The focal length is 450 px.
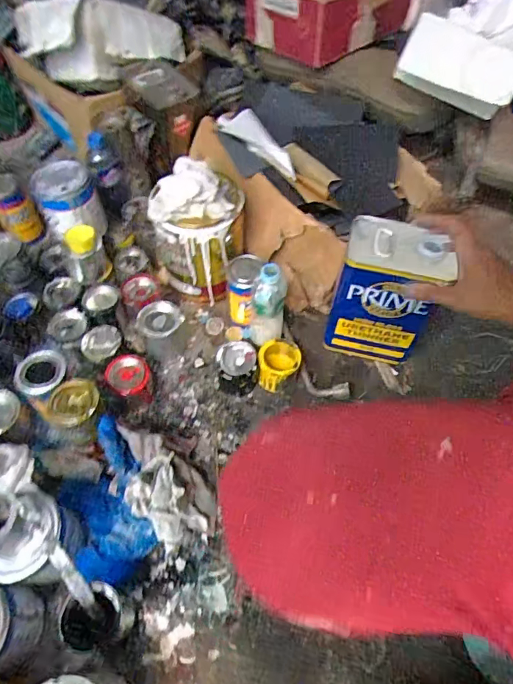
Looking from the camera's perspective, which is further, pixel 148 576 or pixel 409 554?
pixel 148 576

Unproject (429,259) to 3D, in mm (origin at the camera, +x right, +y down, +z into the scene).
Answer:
(263, -125, 684)

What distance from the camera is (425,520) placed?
328mm

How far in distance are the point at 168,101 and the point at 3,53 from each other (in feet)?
1.430

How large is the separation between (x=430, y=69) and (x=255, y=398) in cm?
67.0

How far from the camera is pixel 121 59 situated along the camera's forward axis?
0.876 metres

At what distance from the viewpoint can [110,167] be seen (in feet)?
2.954

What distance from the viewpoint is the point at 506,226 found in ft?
3.208

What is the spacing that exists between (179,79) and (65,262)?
45.9 cm

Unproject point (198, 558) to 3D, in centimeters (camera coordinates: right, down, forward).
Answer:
(-8.7, 32.6, 67.7)

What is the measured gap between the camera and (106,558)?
62.6 cm

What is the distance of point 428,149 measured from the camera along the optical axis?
103.9cm

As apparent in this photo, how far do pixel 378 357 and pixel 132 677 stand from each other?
62.8 centimetres

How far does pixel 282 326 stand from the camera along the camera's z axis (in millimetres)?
858

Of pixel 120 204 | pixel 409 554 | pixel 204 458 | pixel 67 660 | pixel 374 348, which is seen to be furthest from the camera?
pixel 120 204

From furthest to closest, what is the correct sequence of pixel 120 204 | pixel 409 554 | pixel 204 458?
pixel 120 204
pixel 204 458
pixel 409 554

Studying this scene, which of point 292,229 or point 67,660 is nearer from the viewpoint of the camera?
point 67,660

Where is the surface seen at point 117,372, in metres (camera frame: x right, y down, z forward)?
(-0.232, 0.051, 0.755)

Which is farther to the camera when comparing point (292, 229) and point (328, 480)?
point (292, 229)

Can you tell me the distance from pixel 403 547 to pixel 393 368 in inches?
22.10

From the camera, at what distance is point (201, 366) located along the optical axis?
85.5cm

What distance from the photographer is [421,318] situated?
0.736 meters

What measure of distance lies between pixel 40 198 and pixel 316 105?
2.049ft
